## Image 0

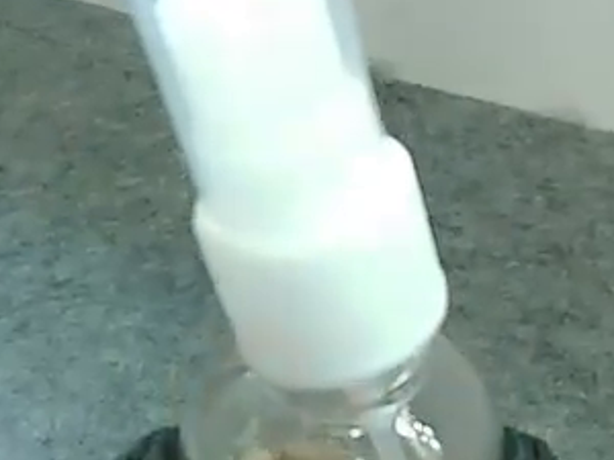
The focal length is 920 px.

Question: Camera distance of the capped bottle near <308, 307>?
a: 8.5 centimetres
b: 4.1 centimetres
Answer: a

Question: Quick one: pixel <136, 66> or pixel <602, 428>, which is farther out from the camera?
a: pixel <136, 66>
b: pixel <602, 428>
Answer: a

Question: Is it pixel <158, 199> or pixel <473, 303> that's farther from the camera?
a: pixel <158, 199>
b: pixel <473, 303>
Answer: a

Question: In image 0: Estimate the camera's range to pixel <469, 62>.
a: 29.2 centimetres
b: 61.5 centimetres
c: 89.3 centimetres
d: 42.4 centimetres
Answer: a

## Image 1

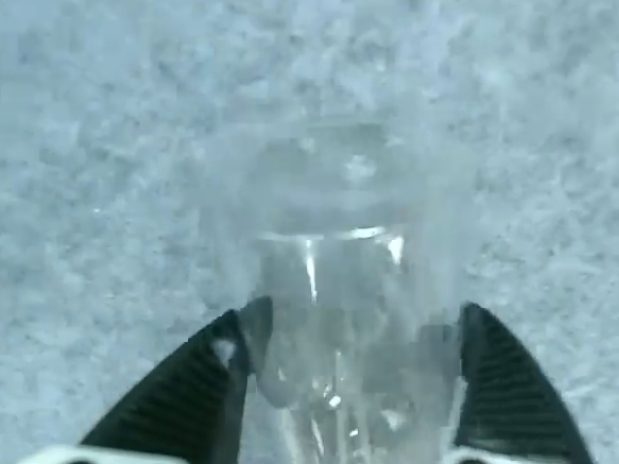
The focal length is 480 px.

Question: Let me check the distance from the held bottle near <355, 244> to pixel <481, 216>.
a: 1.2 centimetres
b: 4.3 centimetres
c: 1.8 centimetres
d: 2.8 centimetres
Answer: d

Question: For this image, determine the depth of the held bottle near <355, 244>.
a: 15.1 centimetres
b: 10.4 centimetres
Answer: b

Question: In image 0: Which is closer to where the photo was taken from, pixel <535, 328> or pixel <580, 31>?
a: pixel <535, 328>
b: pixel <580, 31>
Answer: a

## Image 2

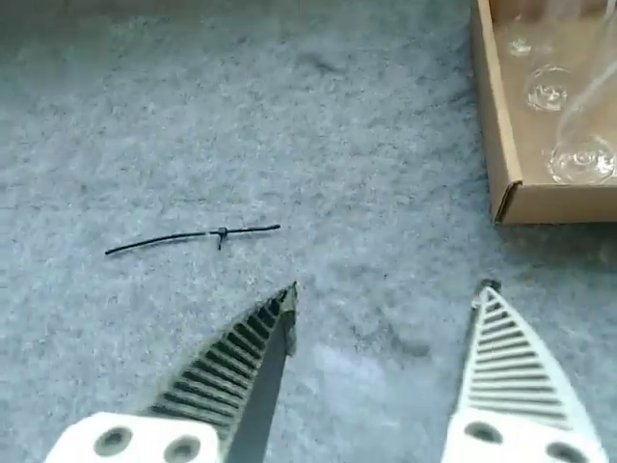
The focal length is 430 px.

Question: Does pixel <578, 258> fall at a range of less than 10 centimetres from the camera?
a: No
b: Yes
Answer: a

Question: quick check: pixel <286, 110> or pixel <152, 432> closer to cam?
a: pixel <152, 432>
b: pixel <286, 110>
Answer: a

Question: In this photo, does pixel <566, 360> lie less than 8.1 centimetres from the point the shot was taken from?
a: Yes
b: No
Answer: b

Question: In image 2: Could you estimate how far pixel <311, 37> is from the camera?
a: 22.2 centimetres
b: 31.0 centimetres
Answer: b

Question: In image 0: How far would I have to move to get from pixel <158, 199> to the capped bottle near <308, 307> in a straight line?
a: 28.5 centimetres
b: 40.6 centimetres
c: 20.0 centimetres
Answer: c

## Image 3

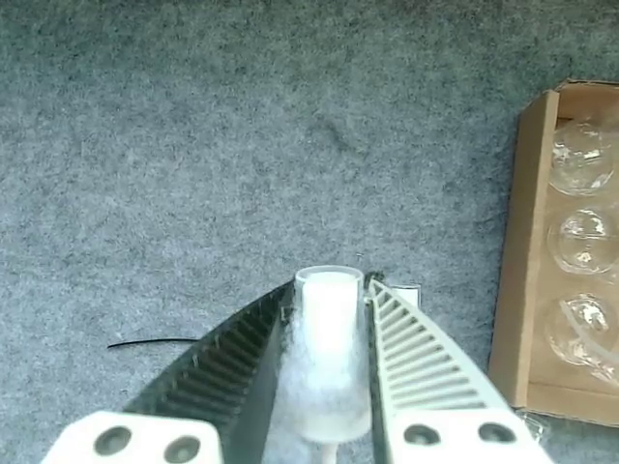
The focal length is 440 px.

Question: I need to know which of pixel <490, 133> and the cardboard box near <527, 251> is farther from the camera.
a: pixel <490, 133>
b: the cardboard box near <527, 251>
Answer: a

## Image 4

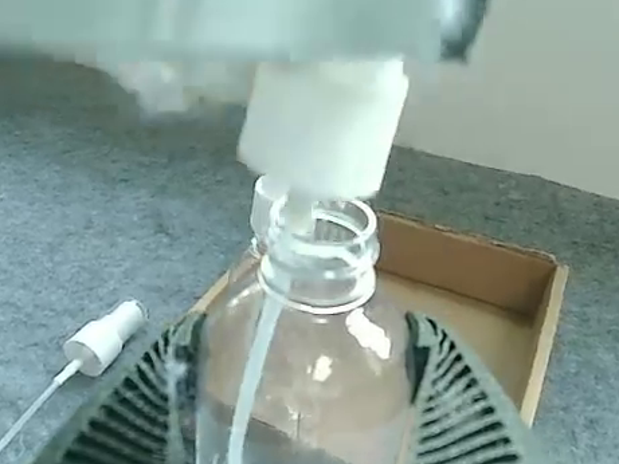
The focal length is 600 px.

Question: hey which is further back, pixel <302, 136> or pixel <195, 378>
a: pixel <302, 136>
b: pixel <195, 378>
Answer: b

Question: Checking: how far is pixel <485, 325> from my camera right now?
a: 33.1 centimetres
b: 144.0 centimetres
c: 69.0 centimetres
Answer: a

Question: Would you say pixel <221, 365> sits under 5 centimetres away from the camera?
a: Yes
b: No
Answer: b

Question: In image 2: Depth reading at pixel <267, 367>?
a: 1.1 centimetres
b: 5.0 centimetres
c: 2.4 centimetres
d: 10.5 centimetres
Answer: d

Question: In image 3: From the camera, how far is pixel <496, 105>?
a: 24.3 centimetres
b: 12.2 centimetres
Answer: a

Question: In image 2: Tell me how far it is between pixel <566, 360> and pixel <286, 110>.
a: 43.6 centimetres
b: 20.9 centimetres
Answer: b

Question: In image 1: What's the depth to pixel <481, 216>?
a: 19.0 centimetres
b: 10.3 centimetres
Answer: b

